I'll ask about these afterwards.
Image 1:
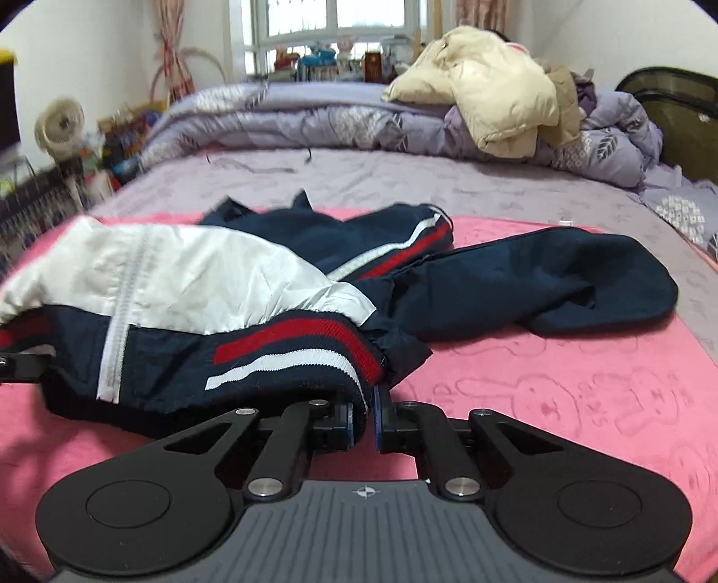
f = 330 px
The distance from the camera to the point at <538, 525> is 42 millimeters.
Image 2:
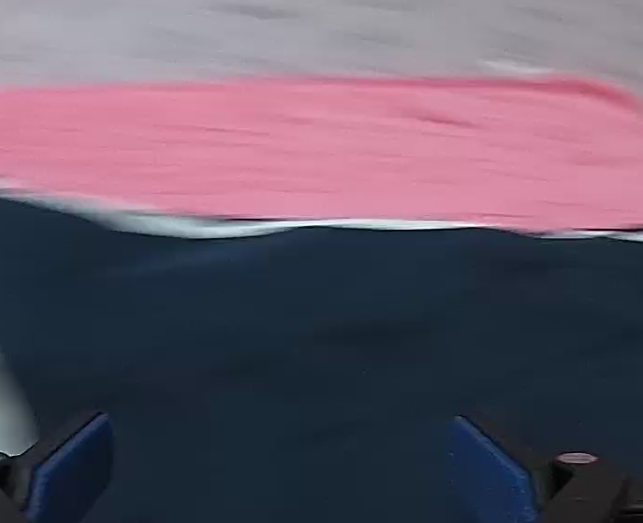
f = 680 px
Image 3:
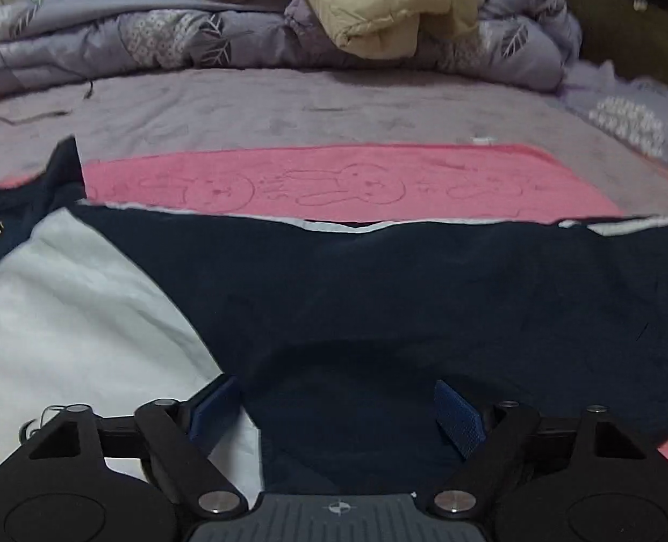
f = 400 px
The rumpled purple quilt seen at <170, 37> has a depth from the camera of 631 millimeters.
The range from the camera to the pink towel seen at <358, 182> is 349 millimeters.
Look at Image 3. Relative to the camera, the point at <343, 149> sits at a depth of 408 millimeters.
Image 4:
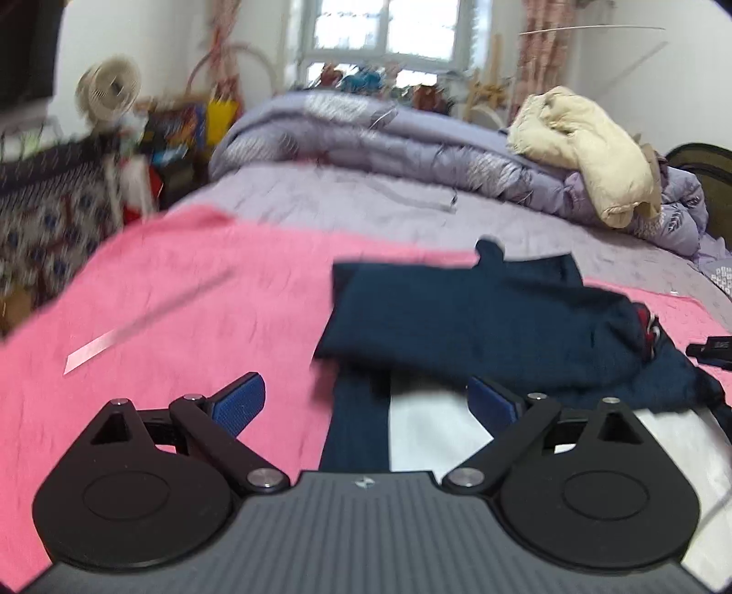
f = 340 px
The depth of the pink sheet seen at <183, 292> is 343 millimeters.
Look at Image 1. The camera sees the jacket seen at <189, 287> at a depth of 162 millimeters.
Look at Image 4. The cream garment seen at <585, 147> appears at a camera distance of 810 millimeters.
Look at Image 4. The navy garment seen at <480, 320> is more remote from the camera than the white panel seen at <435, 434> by 97 millimeters.
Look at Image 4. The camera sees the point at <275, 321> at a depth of 326 millimeters.
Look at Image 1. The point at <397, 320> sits 273 millimeters from the camera.
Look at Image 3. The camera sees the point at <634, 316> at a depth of 198 millimeters.
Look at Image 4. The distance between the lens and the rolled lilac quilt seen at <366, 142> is 922 millimeters.
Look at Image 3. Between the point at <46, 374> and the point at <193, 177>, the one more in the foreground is the point at <46, 374>.
